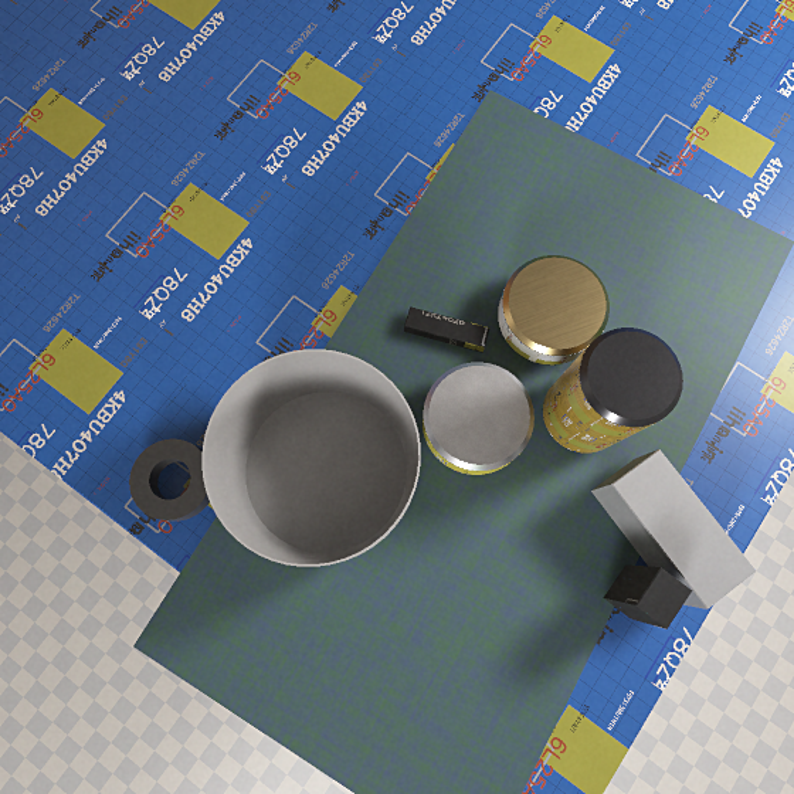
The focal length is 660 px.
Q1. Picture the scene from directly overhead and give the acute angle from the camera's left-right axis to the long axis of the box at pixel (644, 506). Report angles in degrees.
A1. 55 deg

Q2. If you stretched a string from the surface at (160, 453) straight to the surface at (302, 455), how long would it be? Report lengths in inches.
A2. 4 in

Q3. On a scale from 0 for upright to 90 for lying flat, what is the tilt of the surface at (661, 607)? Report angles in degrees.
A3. 90 deg

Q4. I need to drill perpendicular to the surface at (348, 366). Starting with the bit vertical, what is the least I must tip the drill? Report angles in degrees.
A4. 88 deg

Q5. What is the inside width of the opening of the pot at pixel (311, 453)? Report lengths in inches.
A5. 6 in

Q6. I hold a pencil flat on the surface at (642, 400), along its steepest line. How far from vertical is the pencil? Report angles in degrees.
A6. 90 deg

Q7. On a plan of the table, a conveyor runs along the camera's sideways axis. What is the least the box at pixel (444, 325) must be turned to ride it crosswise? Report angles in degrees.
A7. 73 deg

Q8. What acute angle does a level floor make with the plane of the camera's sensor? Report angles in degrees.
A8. 13 deg

